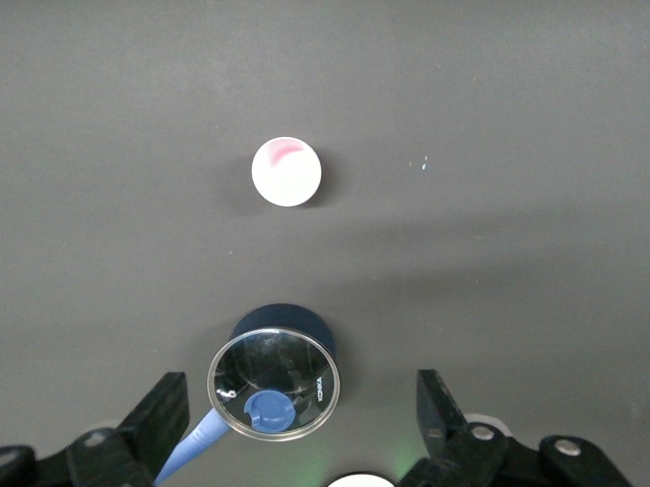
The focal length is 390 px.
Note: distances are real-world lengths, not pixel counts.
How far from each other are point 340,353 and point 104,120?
44.9 cm

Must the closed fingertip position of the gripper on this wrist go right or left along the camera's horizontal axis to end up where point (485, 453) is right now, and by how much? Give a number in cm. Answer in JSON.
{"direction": "right", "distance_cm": 4.9}

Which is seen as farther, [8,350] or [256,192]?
[8,350]

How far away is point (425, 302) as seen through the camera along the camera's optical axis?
568 millimetres

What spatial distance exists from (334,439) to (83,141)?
56.9cm

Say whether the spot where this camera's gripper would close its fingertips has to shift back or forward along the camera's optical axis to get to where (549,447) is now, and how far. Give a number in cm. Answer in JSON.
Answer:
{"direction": "back", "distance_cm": 6.7}

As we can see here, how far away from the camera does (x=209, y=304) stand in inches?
22.19

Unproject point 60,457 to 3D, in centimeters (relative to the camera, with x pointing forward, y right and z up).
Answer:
(10.5, -7.2, -5.6)

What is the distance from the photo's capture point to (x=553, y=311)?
0.576 metres

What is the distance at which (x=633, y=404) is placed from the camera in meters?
0.625

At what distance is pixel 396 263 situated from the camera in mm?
550

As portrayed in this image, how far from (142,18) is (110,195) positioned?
0.720ft

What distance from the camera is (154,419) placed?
123 millimetres

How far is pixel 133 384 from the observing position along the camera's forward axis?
23.63 inches

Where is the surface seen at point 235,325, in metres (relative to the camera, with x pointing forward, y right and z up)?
(0.574, -0.136, -0.113)

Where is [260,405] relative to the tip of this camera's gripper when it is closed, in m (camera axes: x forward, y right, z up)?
(0.297, -0.070, -0.123)

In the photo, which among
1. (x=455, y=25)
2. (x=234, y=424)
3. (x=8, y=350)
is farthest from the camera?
(x=8, y=350)

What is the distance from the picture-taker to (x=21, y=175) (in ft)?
1.660

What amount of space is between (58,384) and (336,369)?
439 mm

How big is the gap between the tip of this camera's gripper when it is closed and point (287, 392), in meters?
0.359

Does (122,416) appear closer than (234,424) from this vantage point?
No

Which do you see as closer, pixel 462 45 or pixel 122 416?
pixel 462 45

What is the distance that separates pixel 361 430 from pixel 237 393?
23.5 cm

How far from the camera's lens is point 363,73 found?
0.478 metres

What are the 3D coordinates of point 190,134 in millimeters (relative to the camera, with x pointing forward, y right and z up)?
(495, -174, 143)

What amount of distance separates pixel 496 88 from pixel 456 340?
0.352 meters

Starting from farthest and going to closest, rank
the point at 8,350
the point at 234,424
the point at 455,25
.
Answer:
the point at 8,350 → the point at 234,424 → the point at 455,25
